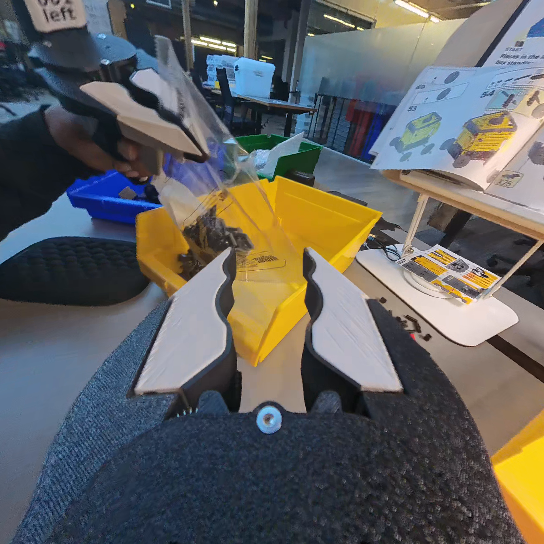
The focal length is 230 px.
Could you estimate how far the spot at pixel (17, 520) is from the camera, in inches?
It's roughly 5.8in from the lens.
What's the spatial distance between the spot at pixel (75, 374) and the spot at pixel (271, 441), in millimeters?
~261mm
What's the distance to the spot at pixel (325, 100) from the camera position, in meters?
4.943m or so.
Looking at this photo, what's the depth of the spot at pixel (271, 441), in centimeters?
Its depth is about 5.1cm.
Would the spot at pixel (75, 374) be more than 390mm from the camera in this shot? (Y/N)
N
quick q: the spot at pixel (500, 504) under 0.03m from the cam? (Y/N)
N
